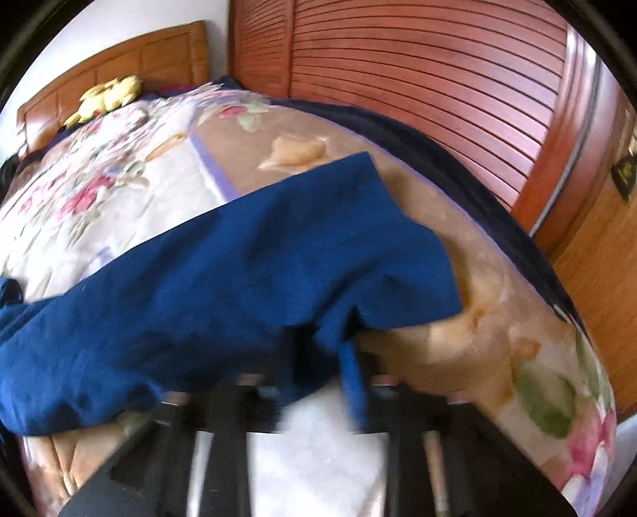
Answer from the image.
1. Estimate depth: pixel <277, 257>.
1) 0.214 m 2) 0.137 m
2)
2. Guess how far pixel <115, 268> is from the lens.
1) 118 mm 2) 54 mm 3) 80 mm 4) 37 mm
1)
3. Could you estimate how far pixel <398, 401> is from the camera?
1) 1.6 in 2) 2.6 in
2)
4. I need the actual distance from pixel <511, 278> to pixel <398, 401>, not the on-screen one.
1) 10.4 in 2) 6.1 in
2)
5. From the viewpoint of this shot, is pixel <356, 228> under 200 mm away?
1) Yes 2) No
1)
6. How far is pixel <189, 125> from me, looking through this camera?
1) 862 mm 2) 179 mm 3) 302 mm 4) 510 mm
3)
